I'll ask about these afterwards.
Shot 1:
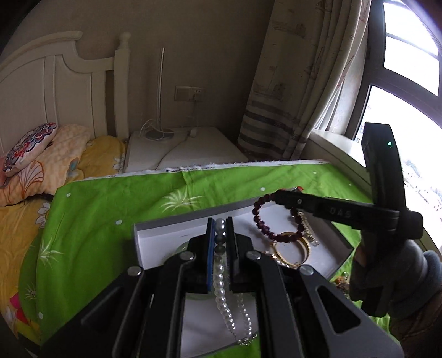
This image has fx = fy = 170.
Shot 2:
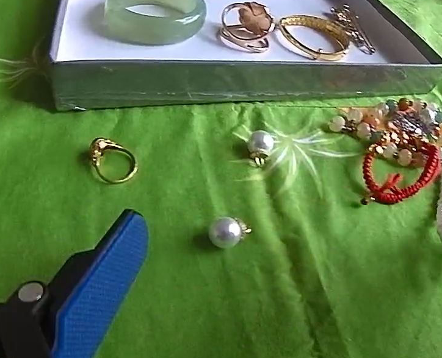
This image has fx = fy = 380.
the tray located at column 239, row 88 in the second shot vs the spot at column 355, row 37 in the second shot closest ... tray located at column 239, row 88 in the second shot
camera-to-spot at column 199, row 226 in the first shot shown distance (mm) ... 238
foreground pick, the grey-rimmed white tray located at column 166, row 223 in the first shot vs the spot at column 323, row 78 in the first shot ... grey-rimmed white tray located at column 166, row 223 in the first shot
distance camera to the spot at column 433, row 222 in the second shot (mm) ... 189
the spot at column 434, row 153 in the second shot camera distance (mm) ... 204
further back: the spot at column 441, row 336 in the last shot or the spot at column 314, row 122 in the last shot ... spot at column 314, row 122 in the last shot
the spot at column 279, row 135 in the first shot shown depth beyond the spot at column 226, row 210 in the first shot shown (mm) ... 528
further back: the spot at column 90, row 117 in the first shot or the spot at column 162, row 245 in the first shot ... spot at column 90, row 117 in the first shot
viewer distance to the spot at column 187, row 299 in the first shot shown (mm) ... 152
